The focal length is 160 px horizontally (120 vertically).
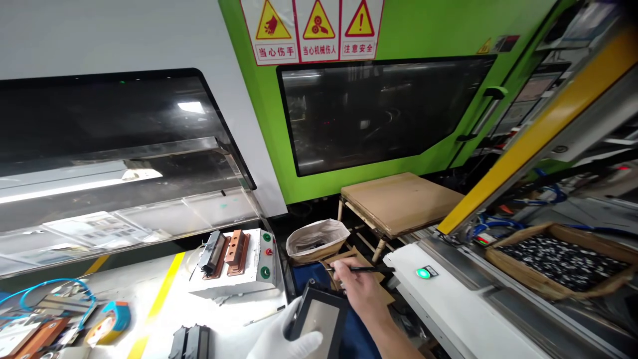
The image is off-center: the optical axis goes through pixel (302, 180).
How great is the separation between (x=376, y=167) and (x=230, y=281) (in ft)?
3.531

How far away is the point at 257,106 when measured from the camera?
0.580 metres

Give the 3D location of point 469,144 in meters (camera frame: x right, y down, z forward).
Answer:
(1.199, -0.348, 1.131)

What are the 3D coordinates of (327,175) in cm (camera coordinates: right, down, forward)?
(14.1, -4.7, 91.7)

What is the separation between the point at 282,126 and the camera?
65.2 cm

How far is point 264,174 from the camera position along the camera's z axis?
2.453ft

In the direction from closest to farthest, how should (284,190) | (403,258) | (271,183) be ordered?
(403,258) < (271,183) < (284,190)

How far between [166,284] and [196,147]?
1.021 meters

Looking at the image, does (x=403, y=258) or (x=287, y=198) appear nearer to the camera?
(x=403, y=258)

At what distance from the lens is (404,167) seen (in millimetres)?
1090

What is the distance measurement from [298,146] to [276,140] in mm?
703

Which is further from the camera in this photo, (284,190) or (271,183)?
(284,190)

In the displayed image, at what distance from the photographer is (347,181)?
3.299ft

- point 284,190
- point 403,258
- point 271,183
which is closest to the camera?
point 403,258

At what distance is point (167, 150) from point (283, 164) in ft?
1.464

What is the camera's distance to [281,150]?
0.729 m

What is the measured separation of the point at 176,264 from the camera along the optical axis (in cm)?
91.3

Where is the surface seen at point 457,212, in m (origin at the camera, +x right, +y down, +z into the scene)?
(0.381, 0.101, 0.387)

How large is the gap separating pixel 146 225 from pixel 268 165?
0.734 meters

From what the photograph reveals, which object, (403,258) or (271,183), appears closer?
(403,258)

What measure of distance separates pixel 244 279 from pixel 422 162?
1334mm

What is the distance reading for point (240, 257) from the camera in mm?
681

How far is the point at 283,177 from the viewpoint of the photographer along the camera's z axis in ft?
2.718
